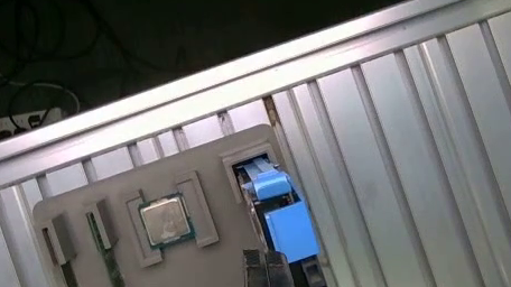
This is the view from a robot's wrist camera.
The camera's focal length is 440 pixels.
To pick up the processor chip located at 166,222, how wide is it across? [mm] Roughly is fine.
~34 mm

